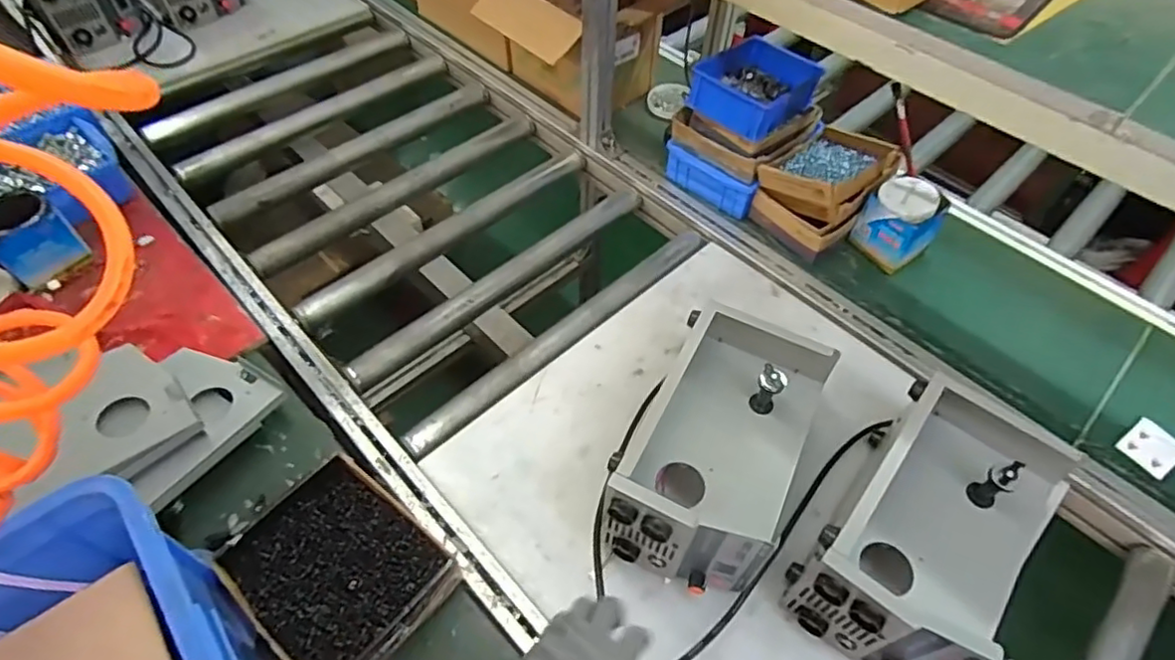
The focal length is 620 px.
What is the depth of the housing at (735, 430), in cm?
71.8
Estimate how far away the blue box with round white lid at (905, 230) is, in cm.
98.9
